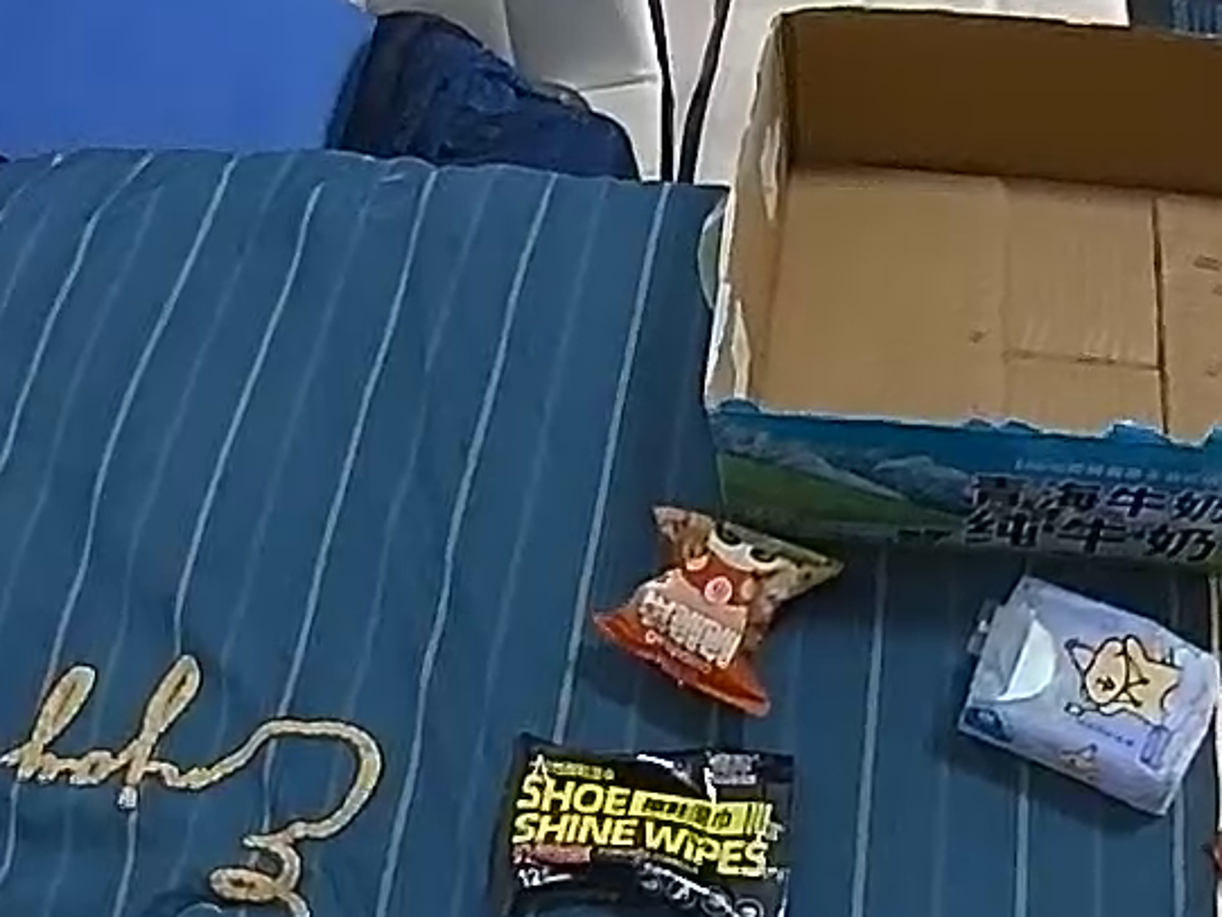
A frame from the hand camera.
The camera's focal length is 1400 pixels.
Input: If I drag the pale blue tissue pack at (x=1092, y=694) straight toward the black shoe wipes pack at (x=647, y=830), which way does it move in the image, right or left?
Output: left
Input: Which side of the pale blue tissue pack at (x=1092, y=694), left or right as the camera sees it, would you poke so that it slides farther from the black shoe wipes pack at (x=647, y=830)?
Output: left
